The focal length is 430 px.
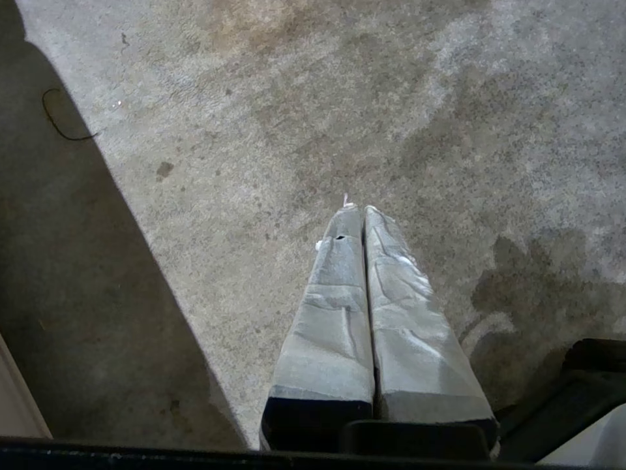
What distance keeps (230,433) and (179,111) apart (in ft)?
1.481

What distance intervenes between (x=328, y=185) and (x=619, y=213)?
396 millimetres

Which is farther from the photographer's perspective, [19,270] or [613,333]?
[19,270]

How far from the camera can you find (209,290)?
584 millimetres

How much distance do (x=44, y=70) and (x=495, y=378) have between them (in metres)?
0.763

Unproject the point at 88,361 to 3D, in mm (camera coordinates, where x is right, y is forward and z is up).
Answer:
(-315, 590, -178)

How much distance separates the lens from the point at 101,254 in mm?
593

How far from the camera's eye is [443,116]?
1.878 ft

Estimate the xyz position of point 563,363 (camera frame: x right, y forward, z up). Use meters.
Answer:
(0.329, 0.542, -0.170)

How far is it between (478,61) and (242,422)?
1.945 feet

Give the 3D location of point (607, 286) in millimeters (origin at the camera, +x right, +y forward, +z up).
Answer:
(398, 557, -69)

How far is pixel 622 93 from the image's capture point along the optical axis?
1.839 feet

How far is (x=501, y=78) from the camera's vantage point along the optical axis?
569mm

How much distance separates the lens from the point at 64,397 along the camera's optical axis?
591 millimetres

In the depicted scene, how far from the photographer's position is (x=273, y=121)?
1.916 feet

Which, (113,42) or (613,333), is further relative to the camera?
(113,42)

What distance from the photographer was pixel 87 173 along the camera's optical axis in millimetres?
597

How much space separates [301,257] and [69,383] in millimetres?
372

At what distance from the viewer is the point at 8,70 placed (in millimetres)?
607

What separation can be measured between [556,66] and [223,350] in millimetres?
598
